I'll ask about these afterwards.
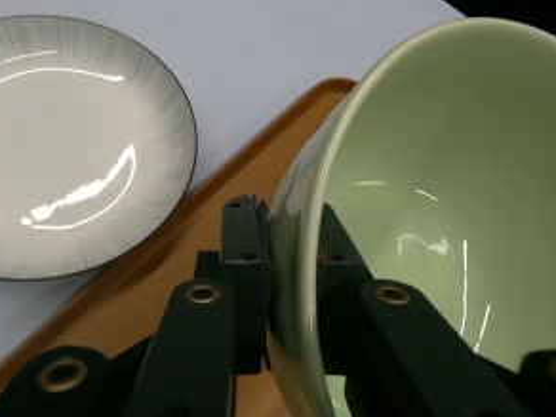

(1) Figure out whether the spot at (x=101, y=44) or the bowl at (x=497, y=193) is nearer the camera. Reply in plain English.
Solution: Of the bowl at (x=497, y=193) and the spot at (x=101, y=44), the one in front from the camera's view is the bowl at (x=497, y=193).
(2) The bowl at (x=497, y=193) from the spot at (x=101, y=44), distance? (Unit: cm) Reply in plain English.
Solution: As the crow flies, the bowl at (x=497, y=193) to the spot at (x=101, y=44) is 25.6 centimeters.
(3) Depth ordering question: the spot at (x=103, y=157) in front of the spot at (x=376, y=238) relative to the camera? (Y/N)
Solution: N
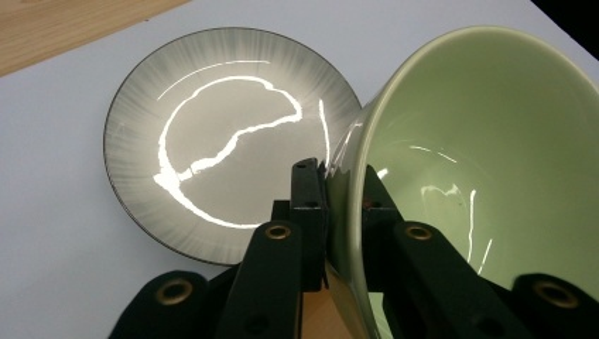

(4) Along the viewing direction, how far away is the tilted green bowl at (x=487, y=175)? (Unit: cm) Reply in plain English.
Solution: The tilted green bowl at (x=487, y=175) lies at roughly 16.7 centimeters from the camera.
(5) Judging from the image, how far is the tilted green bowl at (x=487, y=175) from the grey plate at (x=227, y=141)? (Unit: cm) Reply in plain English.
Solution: The tilted green bowl at (x=487, y=175) and the grey plate at (x=227, y=141) sit about 17.4 centimeters from each other.
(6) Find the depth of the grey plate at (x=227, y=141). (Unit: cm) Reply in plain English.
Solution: The distance between the lens and the grey plate at (x=227, y=141) is 23.4 centimeters.
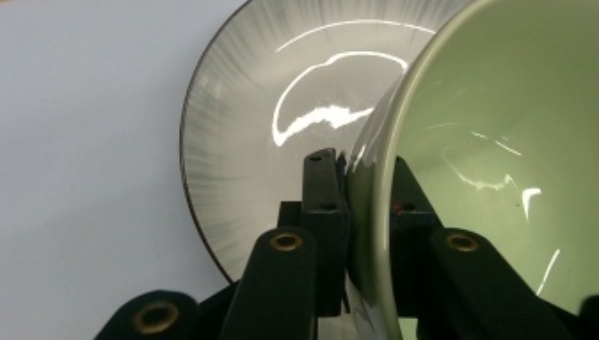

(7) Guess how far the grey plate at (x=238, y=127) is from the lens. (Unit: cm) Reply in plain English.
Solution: The grey plate at (x=238, y=127) appears at a camera distance of 17.9 centimeters.
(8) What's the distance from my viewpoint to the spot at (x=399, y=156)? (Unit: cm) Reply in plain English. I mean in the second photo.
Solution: The range from the camera to the spot at (x=399, y=156) is 16.6 centimeters.
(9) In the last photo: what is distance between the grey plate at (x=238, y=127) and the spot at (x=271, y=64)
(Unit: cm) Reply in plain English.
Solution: The straight-line distance between the grey plate at (x=238, y=127) and the spot at (x=271, y=64) is 3.6 centimeters.
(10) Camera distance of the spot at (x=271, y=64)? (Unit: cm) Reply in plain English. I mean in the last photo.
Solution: From the lens, the spot at (x=271, y=64) is about 18.8 centimeters away.
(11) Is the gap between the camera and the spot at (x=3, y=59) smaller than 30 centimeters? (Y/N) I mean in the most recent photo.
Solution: Y
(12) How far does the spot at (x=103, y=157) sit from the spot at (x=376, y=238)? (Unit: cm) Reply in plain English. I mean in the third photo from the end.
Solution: Taking depth into account, the spot at (x=376, y=238) and the spot at (x=103, y=157) are 18.3 centimeters apart.
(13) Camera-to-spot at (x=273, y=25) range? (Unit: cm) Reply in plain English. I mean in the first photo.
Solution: The depth at the spot at (x=273, y=25) is 36.1 centimeters.
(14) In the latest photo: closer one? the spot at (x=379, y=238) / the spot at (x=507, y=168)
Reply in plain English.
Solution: Of the spot at (x=379, y=238) and the spot at (x=507, y=168), the camera is closer to the spot at (x=379, y=238).
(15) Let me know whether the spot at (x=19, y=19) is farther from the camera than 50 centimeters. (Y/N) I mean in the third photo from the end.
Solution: N
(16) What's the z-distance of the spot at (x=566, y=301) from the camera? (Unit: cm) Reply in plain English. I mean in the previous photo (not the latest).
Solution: The spot at (x=566, y=301) is at a depth of 5.5 centimeters.
